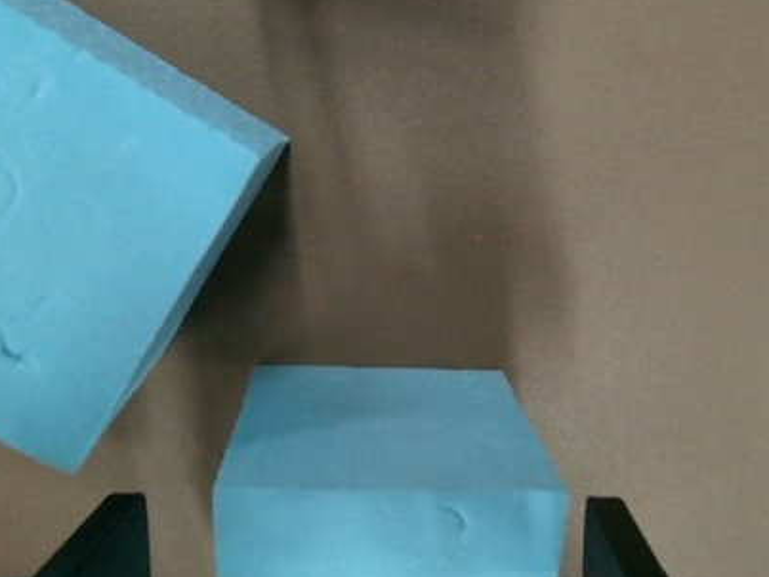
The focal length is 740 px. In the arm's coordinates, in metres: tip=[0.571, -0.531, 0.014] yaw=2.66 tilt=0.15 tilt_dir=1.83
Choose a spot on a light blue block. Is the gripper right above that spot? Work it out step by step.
Light blue block: at (392, 499)
Going straight down, the gripper lands at: (366, 538)
Offset right in the picture: about 0.004 m
Offset up in the picture: about 0.029 m
Picture right, in the arm's axes = (cos(yaw), sin(yaw)) = (cos(2.66), sin(2.66)) = (-0.886, 0.463)
Picture up, in the arm's axes = (-sin(yaw), cos(yaw)) = (-0.463, -0.886)
Move = offset right * picture right + offset up * picture up = 0.004 * (-0.886, 0.463) + 0.029 * (-0.463, -0.886) = (-0.017, -0.024) m
Target = tip + move = (0.571, -0.531) + (-0.017, -0.024) = (0.554, -0.555) m
Distance to move = sqrt((-0.017)^2 + (-0.024)^2) = 0.029 m
Lined up (within 0.02 m)? 0.029 >= 0.02, so no
